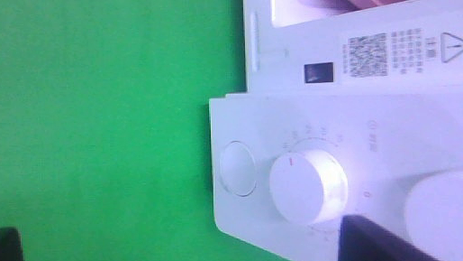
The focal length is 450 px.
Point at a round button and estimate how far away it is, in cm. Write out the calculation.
Location: (238, 168)
Edges: (237, 142), (237, 195)
Apparent size = 195 − 142 = 53 px
Actual size ≈ 3.2 cm
Distance = focal length × actual size / apparent size = 450 × 3.2 / 53 = 27.2 cm
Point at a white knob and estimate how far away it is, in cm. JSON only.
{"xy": [309, 187], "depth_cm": 21.2}
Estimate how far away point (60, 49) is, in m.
0.243
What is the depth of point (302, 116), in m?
0.226
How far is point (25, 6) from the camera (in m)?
0.230
